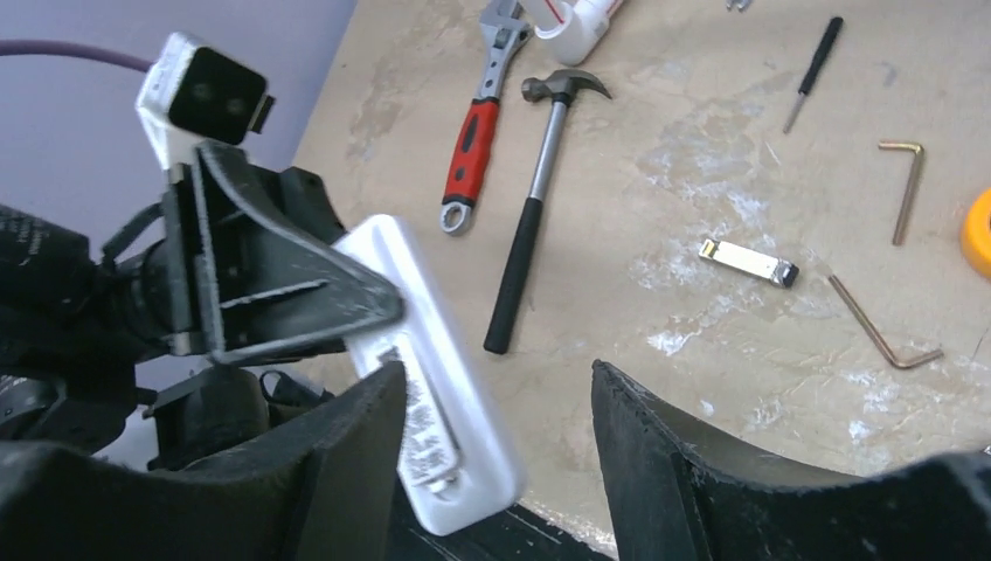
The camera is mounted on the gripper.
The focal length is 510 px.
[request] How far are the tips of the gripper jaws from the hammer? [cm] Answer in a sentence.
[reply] Distance from the claw tips to the hammer is estimated at 33.8 cm.
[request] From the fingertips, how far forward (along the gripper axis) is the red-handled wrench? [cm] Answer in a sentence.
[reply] For the fingertips to be even with the red-handled wrench, the arm must advance 43.3 cm.
